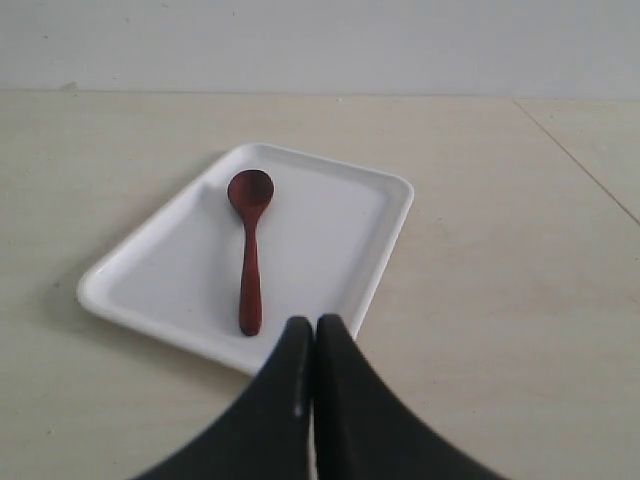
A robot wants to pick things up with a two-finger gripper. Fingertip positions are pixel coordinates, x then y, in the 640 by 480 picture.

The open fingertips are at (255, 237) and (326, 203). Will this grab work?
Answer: No

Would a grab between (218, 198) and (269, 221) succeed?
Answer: Yes

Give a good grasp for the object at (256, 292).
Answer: [[220, 228], [293, 195]]

